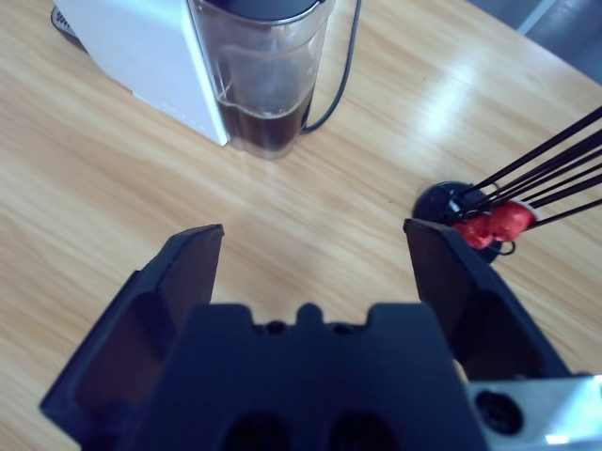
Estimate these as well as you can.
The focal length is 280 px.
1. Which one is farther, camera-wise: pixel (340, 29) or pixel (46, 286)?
pixel (340, 29)
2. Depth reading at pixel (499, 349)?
7.8 cm
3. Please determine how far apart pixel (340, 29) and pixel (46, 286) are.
46.3 cm
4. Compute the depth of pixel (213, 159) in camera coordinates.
31.7 cm
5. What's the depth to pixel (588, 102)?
41.3 cm
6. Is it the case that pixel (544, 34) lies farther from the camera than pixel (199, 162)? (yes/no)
yes
